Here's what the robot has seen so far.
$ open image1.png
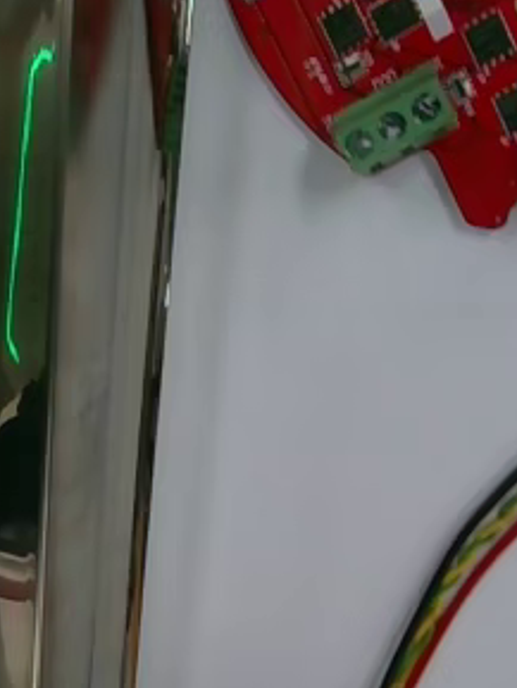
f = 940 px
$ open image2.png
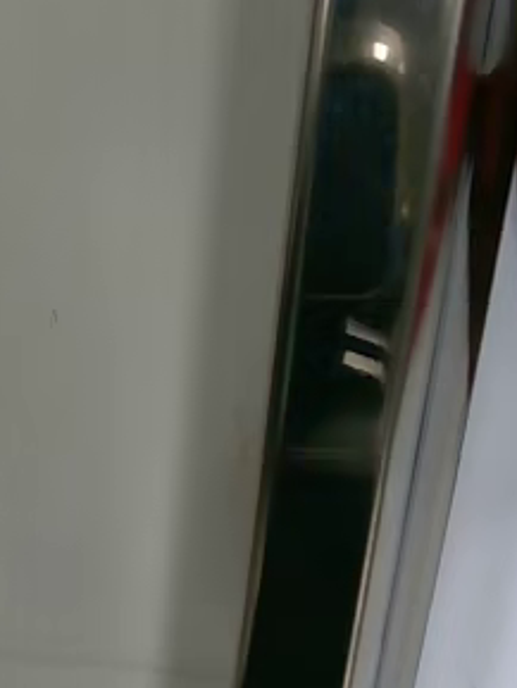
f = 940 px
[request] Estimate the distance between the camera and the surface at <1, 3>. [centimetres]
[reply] 10.8 cm
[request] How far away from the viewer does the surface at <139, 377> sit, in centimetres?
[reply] 11.7 cm
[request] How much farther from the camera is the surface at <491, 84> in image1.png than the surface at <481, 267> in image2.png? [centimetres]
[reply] 4.1 cm
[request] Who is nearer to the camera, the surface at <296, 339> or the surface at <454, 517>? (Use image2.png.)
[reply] the surface at <296, 339>
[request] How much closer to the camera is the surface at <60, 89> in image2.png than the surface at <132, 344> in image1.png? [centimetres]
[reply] 4.4 cm
